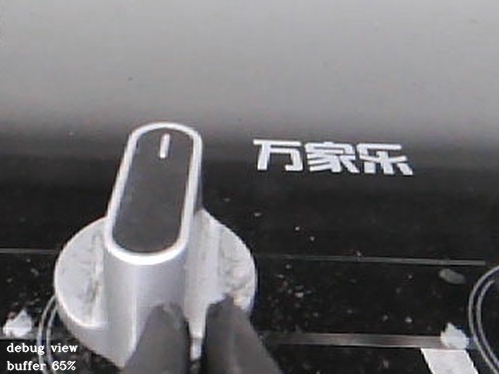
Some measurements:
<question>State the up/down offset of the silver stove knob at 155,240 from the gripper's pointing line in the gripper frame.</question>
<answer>up: 0.4 in</answer>
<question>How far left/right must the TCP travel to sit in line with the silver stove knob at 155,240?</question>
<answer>left: 0.3 in</answer>
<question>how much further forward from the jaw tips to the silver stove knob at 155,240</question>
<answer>about 0.7 in</answer>
